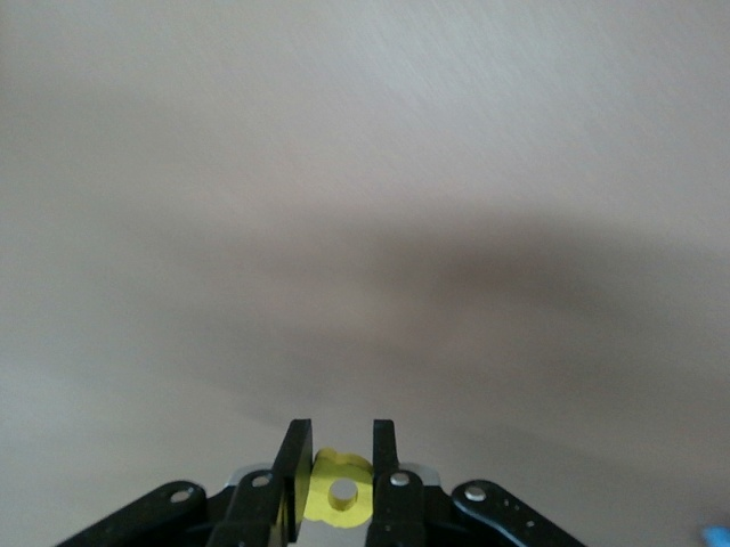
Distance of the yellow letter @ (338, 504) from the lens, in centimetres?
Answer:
The yellow letter @ (338, 504) sits about 15.7 centimetres away.
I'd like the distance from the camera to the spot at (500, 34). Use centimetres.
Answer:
That's 14.7 centimetres.
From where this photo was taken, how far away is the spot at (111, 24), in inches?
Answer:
The depth is 7.0 inches.
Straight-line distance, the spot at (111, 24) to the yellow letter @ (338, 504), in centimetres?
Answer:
About 20.7 centimetres.
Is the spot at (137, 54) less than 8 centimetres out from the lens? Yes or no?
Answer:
no
